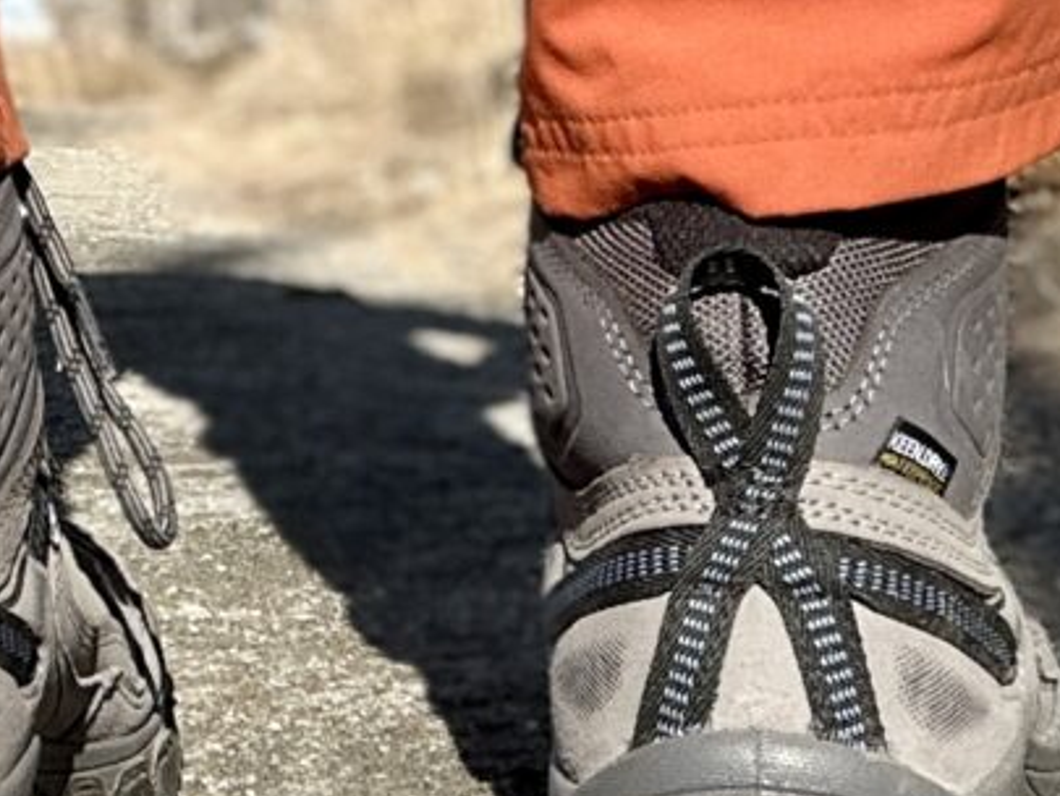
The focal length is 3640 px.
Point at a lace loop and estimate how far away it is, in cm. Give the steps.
Pixel: (749, 511)
Endpoints: (728, 250), (825, 737)
Size in the image = sqrt((825 - 728)**2 + (737 - 250)**2) = 497 px
True size ~ 9.3 cm
Depth = focal length * true size / size in the image = 3640 * 9.3 / 497 = 68.1 cm
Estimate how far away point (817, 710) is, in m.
0.666
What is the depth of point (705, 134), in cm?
65.8
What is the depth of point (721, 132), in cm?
65.7
